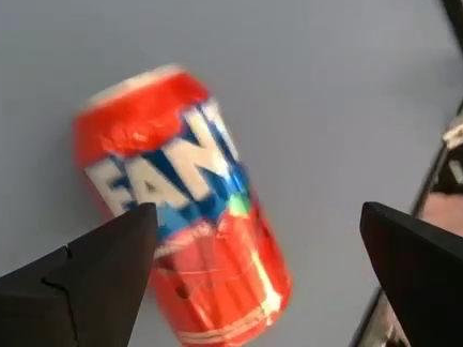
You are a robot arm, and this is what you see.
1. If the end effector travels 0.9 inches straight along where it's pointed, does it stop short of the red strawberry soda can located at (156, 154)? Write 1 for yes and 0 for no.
1
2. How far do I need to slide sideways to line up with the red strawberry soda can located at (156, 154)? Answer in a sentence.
The lateral offset of the red strawberry soda can located at (156, 154) from the gripper fingertips is 39 millimeters left.
